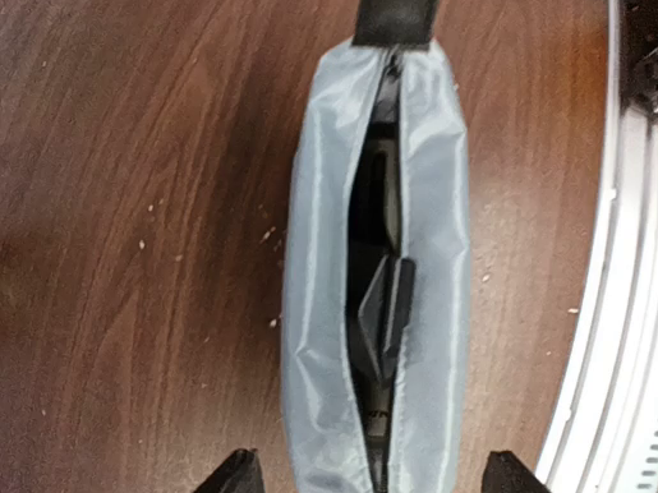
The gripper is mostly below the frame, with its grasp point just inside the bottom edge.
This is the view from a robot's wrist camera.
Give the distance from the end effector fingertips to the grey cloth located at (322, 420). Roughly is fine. 5 centimetres
